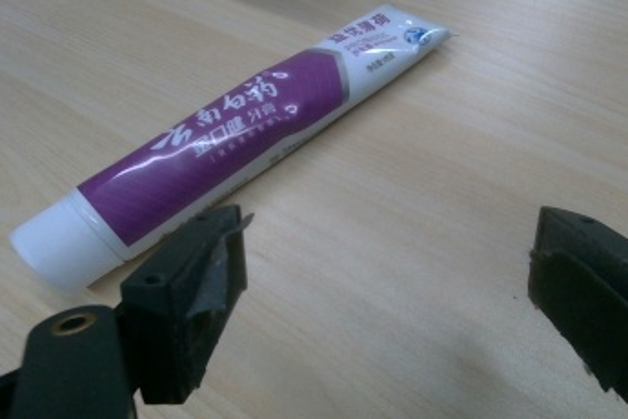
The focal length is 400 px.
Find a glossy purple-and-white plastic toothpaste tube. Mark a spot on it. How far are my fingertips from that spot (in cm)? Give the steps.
Where the fingertips would meet: at (381, 223), depth: about 11.2 cm
Glossy purple-and-white plastic toothpaste tube: at (130, 204), depth: about 12.9 cm
Ahead = object depth - fingertip depth = 12.9 - 11.2 = 1.7 cm
Right of the fingertips: about -8.1 cm
Down from the fingertips: about -0.5 cm
Straight-line distance = sqrt(ahead^2 + right^2 + down^2) = sqrt(1.7^2 + (-8.1)^2 + (-0.5)^2) = 8.3 cm
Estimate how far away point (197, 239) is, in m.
0.075
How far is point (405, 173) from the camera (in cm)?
16.5
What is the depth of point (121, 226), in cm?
12.8
